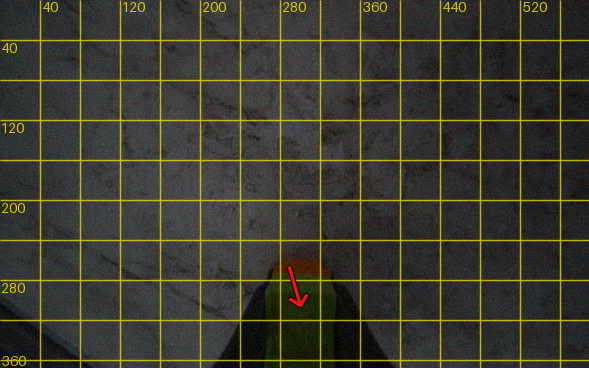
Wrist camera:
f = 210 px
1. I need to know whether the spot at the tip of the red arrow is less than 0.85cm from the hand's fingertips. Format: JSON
{"value": false}
